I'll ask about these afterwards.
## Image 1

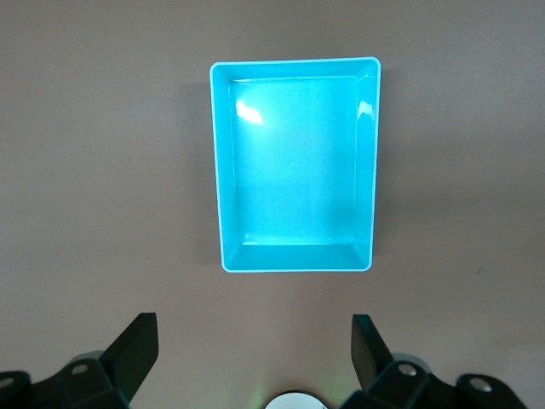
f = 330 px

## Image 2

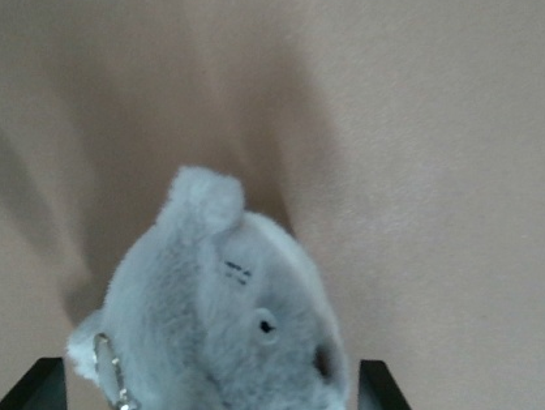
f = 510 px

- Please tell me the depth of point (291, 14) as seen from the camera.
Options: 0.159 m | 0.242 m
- 0.159 m
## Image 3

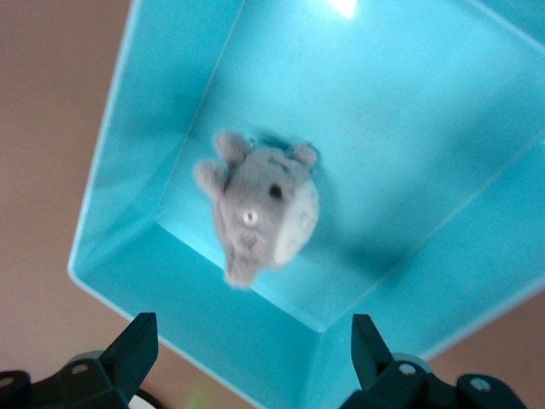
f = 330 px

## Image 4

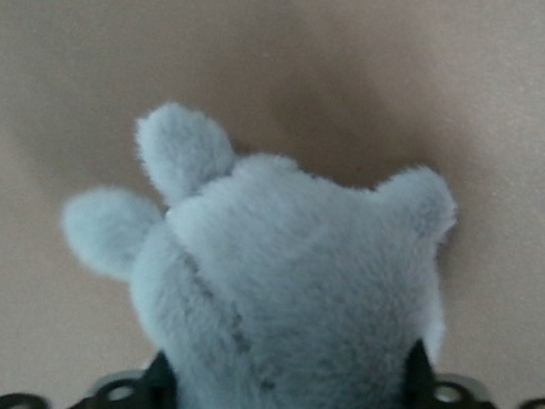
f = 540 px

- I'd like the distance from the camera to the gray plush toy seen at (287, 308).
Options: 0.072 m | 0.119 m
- 0.119 m
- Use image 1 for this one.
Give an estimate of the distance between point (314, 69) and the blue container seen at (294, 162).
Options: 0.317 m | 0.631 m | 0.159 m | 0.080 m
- 0.159 m
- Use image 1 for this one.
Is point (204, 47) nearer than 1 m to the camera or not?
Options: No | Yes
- Yes
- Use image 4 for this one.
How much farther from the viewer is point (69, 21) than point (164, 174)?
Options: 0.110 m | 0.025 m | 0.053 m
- 0.025 m
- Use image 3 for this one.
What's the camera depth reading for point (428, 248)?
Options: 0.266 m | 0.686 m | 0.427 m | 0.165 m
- 0.266 m
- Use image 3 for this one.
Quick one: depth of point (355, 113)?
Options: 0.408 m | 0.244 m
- 0.244 m
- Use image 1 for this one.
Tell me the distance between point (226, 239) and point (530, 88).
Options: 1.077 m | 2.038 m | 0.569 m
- 0.569 m
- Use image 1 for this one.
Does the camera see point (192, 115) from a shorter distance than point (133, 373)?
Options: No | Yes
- No
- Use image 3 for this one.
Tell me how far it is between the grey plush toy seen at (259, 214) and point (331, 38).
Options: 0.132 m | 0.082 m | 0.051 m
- 0.132 m
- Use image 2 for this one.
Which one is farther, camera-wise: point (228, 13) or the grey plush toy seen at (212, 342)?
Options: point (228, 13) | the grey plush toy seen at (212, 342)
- point (228, 13)
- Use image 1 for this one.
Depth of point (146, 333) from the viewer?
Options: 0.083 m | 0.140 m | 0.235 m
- 0.140 m
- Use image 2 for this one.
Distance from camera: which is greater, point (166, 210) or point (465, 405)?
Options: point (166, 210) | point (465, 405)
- point (465, 405)
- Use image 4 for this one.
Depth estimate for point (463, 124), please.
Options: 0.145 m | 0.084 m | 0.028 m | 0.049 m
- 0.145 m
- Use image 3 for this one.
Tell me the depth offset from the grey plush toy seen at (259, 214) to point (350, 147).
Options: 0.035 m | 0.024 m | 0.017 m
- 0.035 m
